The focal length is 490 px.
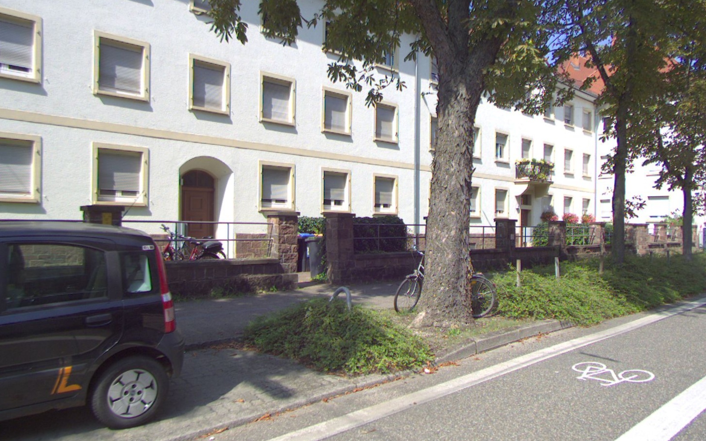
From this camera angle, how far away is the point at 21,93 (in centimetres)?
1205

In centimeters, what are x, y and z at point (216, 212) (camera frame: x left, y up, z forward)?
(462, 27, 1619)

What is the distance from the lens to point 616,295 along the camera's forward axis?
30.7 ft

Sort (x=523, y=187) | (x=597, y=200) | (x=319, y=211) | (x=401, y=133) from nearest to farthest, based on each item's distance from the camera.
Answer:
(x=319, y=211), (x=401, y=133), (x=523, y=187), (x=597, y=200)

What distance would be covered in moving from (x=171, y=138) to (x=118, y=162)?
5.61 ft

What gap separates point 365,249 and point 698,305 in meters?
7.09

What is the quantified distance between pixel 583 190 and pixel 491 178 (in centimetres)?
1093

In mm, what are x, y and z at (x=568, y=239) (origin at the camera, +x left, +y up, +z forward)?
(-10032, -831, 22980)

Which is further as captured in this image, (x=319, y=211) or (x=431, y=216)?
(x=319, y=211)

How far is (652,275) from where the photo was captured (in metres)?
10.9

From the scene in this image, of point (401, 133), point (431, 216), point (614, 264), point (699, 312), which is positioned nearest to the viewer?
point (431, 216)

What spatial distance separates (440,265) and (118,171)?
419 inches

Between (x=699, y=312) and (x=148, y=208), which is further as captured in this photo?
(x=148, y=208)

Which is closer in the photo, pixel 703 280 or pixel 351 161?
pixel 703 280

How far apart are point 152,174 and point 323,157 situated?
258 inches

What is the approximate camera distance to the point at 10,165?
12028 millimetres

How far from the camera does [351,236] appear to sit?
37.6ft

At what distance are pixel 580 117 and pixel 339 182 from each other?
2148 cm

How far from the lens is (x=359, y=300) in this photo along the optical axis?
29.4 ft

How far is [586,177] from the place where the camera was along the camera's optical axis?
110 ft

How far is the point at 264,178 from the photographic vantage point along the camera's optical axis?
17.0 m

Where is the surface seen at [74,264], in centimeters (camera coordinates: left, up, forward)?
(208, -31, 355)

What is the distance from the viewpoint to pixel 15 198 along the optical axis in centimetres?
1201
